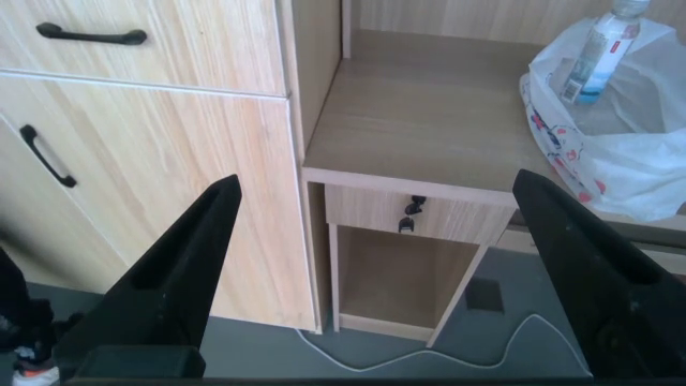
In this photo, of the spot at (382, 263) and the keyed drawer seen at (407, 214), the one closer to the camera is the keyed drawer seen at (407, 214).
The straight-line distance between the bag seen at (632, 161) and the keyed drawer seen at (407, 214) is twenty-eight centimetres.
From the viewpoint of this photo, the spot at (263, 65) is forty centimetres away.
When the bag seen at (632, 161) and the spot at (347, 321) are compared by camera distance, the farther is the spot at (347, 321).
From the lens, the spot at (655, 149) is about thirty-seven centimetres away.
